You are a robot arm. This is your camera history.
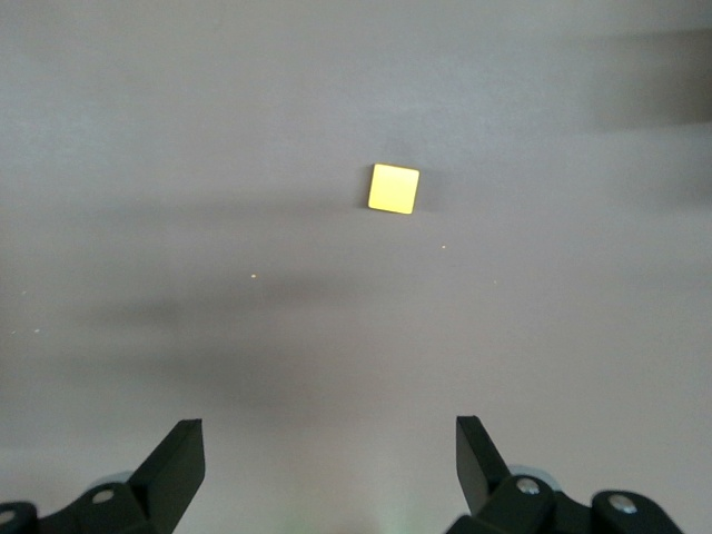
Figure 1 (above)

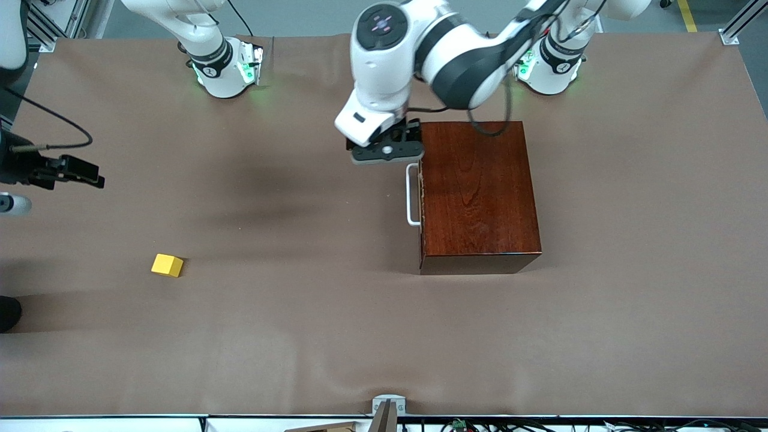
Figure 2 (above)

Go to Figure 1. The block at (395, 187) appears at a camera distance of 49 cm.
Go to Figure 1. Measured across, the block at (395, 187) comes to 6 cm.
